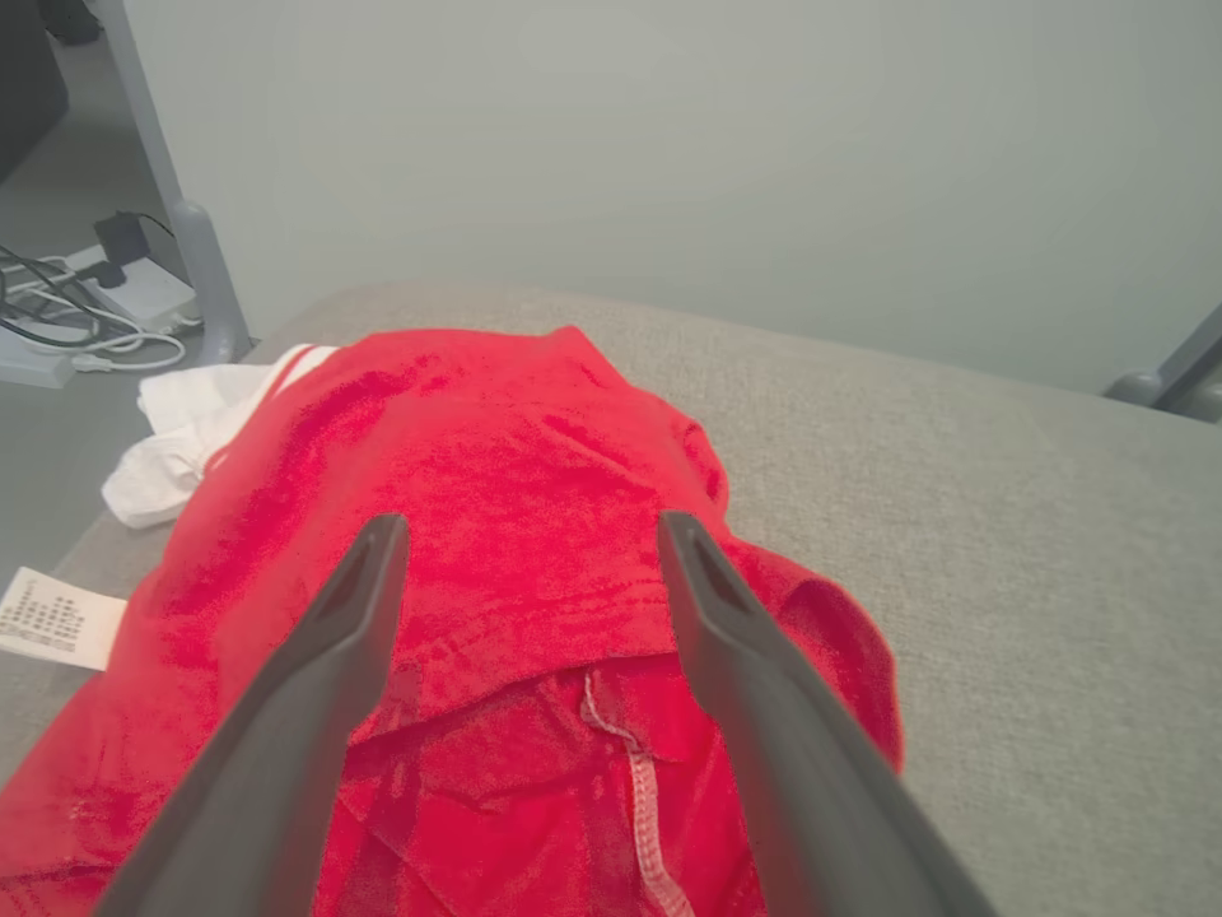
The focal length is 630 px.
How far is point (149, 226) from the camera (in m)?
1.081
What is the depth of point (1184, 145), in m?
0.436
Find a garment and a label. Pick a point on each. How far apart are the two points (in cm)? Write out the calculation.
Garment: pixel (491, 433), depth ≈ 17.0 cm
Label: pixel (52, 617), depth ≈ 17.7 cm
Difference in the image plane ≈ 13.7 cm
Depth difference = 17.7 - 17.0 = 0.7 cm
Distance = √(difference in the image plane² + depth difference²) = √(13.7² + 0.7²) = 13.7 cm
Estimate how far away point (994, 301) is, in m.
0.545
